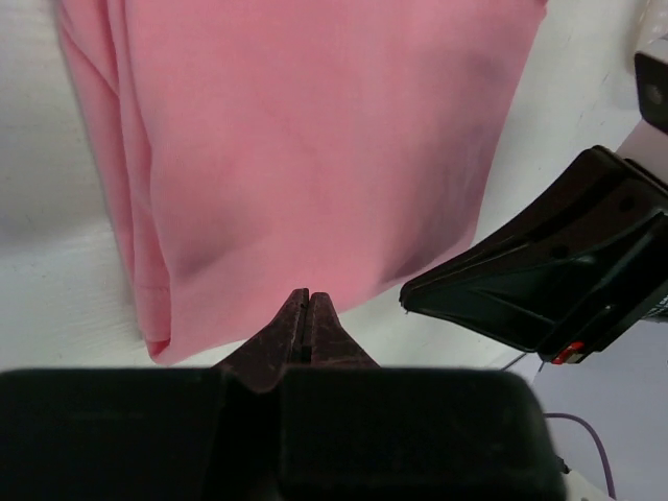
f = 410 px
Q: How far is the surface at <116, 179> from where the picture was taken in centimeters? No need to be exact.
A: roughly 16 centimeters
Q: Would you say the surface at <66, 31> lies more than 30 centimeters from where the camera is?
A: no
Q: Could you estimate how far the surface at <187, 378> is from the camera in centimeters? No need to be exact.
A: roughly 3 centimeters
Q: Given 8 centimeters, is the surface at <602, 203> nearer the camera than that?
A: no
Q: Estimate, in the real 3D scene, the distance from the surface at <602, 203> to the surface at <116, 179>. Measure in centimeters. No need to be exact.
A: roughly 21 centimeters
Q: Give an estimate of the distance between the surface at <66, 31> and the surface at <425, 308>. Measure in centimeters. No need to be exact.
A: roughly 19 centimeters
